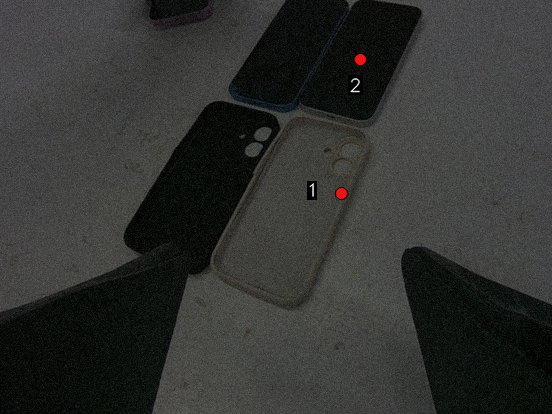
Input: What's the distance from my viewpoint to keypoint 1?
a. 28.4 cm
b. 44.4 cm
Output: a. 28.4 cm
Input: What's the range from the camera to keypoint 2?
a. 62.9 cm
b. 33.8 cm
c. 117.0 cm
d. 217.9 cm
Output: b. 33.8 cm
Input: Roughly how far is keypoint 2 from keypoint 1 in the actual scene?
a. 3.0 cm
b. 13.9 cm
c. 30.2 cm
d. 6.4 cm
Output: b. 13.9 cm
